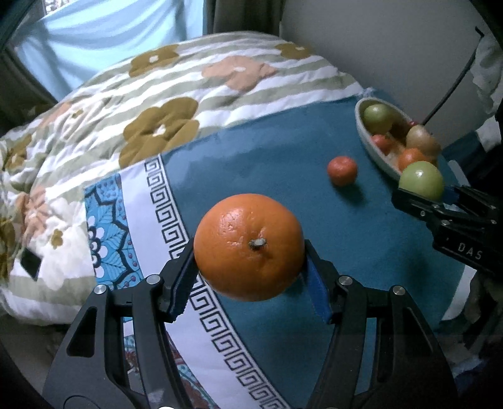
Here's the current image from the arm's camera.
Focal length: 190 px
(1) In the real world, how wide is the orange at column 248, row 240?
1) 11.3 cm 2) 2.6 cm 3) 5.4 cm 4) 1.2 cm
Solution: 3
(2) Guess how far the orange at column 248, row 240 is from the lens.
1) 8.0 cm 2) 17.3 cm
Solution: 1
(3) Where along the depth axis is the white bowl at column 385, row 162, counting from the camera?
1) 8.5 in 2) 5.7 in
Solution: 1
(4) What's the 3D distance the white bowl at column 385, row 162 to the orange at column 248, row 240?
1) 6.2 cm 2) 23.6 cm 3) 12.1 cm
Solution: 2
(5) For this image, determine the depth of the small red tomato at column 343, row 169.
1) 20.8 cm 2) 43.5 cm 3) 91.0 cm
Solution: 1
